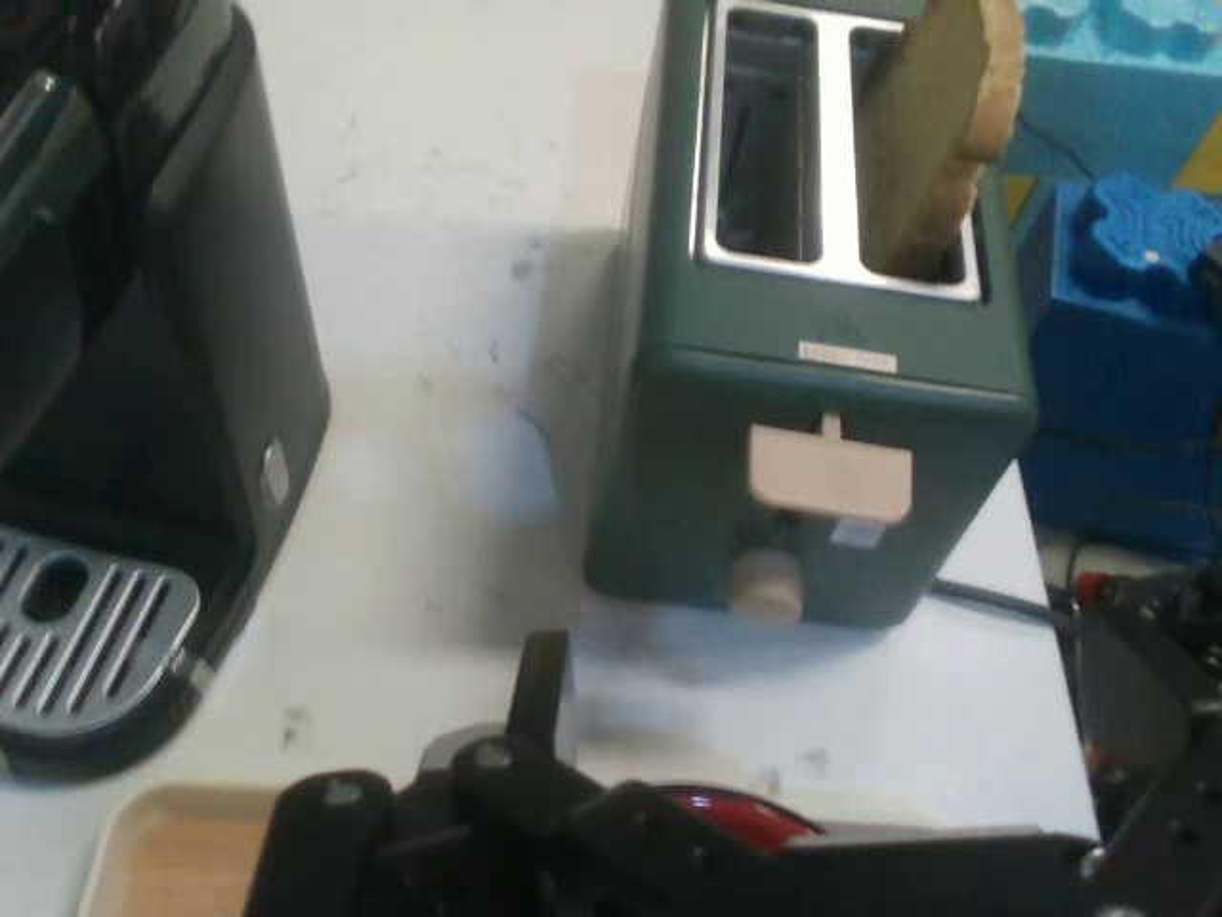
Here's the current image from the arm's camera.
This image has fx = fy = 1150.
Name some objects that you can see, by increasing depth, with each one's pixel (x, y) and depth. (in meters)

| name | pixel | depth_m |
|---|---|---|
| green toaster | [791, 426] | 0.362 |
| black coffee machine | [165, 390] | 0.365 |
| red shiny object | [766, 826] | 0.369 |
| bread slice | [944, 104] | 0.389 |
| wooden tray | [174, 851] | 0.396 |
| blue plastic block | [1127, 352] | 0.964 |
| blue plastic block | [1135, 86] | 1.148 |

